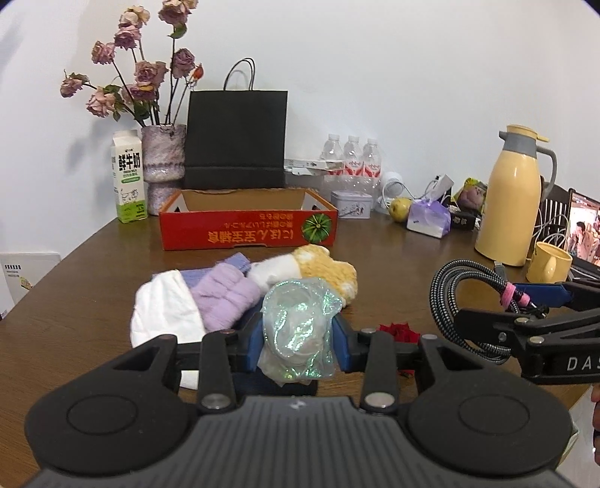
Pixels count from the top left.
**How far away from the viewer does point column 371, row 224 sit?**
Roughly 0.700 metres.

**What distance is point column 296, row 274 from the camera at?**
That's 0.331 metres.

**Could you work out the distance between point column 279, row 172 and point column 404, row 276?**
The distance is about 0.406 metres.

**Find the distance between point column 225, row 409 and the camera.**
Estimated at 0.056 metres.

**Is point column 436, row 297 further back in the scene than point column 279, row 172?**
no

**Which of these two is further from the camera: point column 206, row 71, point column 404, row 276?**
Point column 206, row 71, it's more distant.

